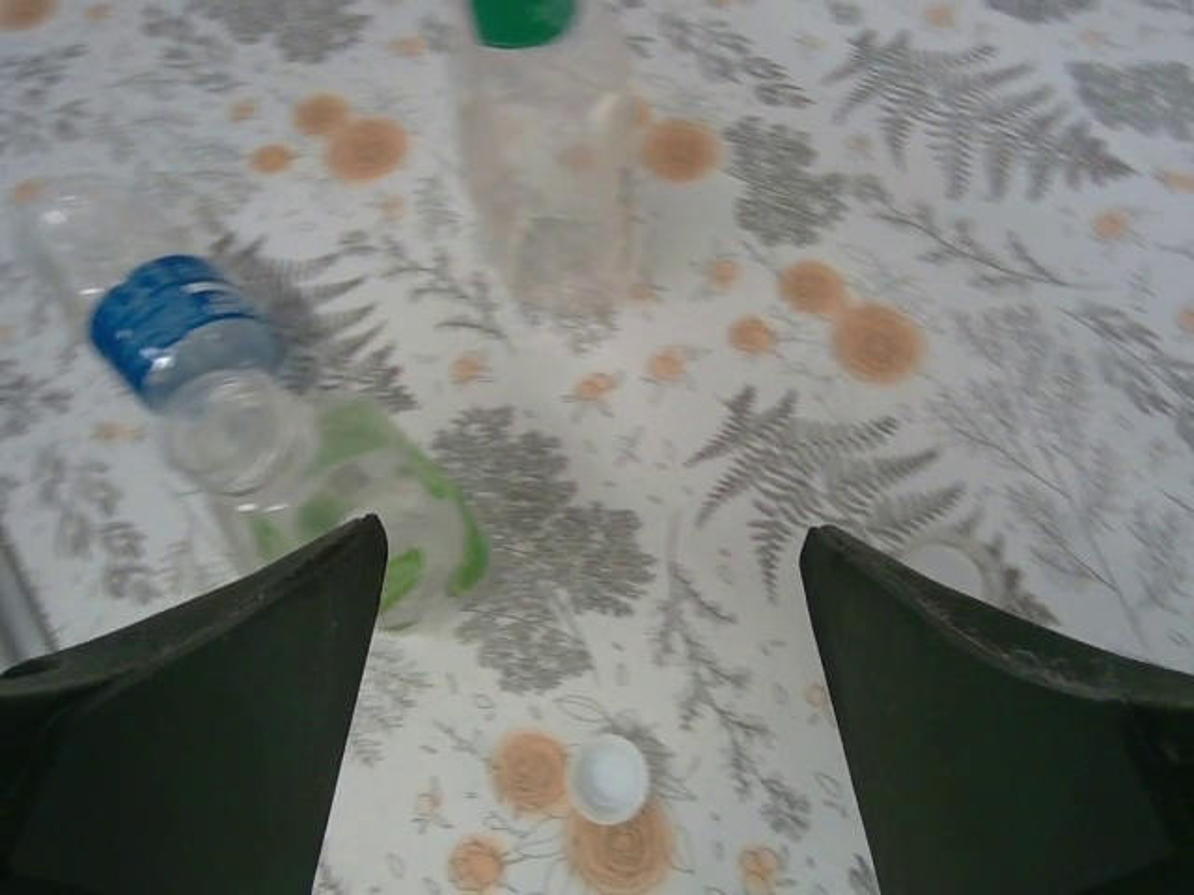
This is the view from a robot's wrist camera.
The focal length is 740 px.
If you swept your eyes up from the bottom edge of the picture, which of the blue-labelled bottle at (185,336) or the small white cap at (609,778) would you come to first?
the small white cap
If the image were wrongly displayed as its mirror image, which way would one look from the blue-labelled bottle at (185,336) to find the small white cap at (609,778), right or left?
left
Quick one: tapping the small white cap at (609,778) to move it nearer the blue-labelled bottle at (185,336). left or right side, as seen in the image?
right
